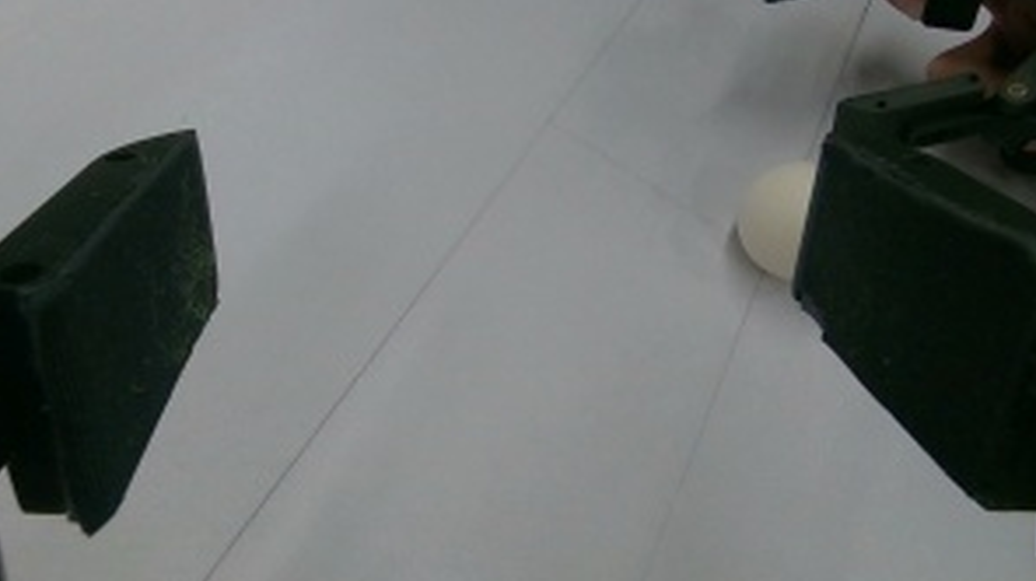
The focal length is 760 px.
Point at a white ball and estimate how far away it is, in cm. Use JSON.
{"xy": [775, 204], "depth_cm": 24.6}
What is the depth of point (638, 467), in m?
0.214
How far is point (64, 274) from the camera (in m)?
0.069
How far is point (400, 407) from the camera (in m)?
0.206
